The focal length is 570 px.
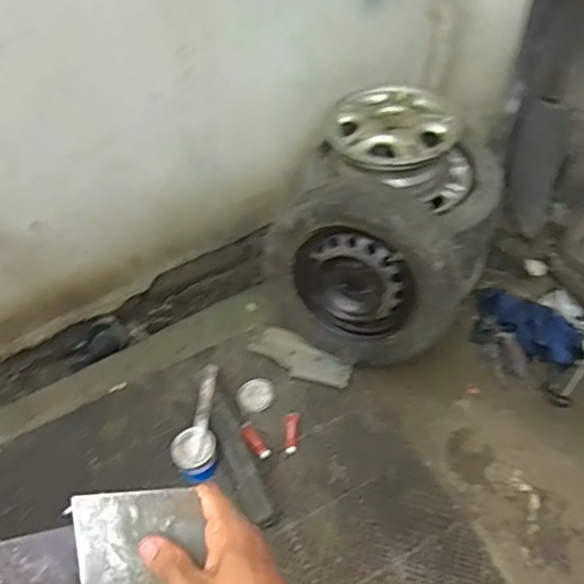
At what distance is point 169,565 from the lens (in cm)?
41.2

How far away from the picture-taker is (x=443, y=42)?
1.839 meters

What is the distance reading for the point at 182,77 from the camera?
155.3 centimetres

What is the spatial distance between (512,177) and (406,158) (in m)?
0.660

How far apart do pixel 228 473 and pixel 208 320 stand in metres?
0.545

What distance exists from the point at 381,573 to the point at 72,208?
4.258 ft

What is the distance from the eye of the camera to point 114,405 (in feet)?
5.670

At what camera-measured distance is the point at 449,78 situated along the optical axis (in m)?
2.026

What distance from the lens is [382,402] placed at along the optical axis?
5.521 ft

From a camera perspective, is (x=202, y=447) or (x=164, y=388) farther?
(x=164, y=388)

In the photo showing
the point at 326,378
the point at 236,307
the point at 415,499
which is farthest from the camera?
the point at 236,307

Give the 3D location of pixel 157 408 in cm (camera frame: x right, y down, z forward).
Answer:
(-40.6, 35.0, 171.6)

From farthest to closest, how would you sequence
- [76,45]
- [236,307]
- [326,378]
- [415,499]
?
[236,307] > [326,378] > [415,499] > [76,45]

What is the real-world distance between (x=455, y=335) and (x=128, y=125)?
1.168 metres

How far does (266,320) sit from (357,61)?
0.856 metres

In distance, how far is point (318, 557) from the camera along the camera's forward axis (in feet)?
4.712

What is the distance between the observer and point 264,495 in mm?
1496

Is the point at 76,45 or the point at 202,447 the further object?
the point at 202,447

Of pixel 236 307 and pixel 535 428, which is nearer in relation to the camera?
pixel 535 428

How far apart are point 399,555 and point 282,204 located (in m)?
1.189

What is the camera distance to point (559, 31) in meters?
1.642

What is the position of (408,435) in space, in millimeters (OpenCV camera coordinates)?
(332, 410, 1629)

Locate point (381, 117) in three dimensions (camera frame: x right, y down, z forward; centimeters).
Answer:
(26.1, -51.2, 167.1)
